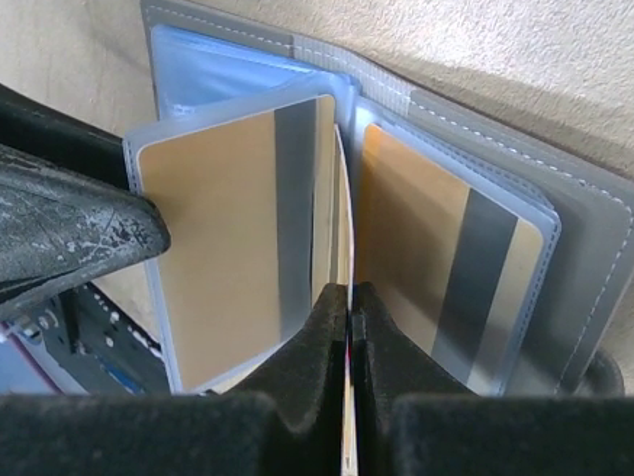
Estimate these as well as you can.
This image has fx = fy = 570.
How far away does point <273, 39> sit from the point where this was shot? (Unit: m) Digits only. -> 0.159
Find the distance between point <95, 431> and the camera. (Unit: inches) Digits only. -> 1.3
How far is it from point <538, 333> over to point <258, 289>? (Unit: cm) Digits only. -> 8.1
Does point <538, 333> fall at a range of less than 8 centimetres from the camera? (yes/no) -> no
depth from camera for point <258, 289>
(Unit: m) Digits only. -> 0.174
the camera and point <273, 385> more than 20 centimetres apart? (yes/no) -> no
